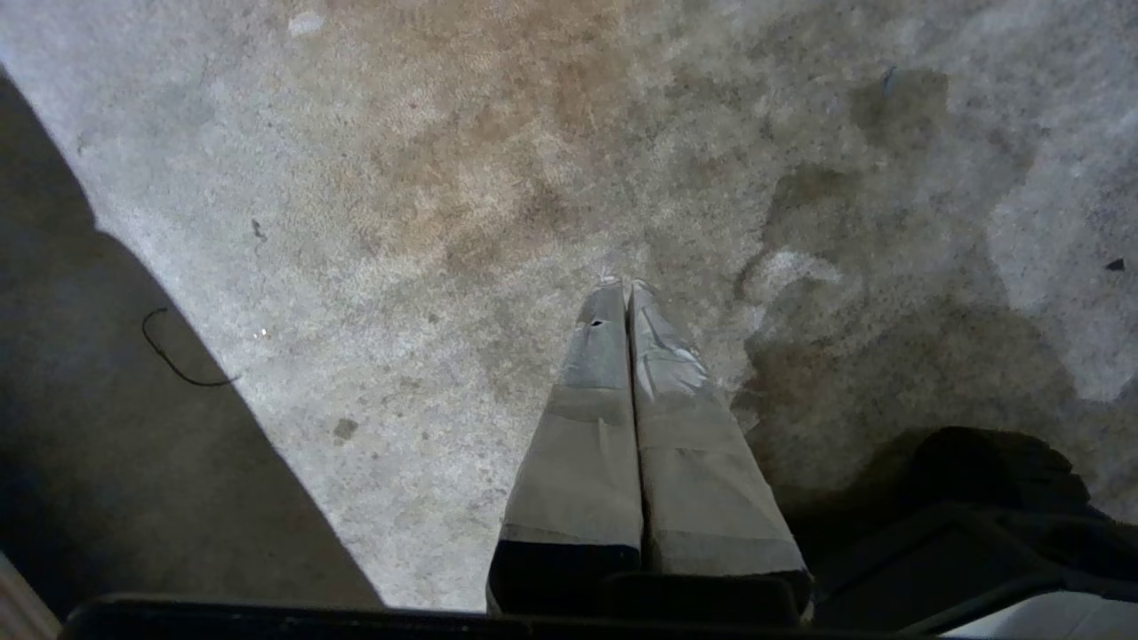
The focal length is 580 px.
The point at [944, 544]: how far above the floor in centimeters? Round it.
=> 19 centimeters.
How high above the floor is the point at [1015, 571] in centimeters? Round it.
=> 23 centimeters.
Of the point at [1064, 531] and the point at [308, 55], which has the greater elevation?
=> The point at [1064, 531].
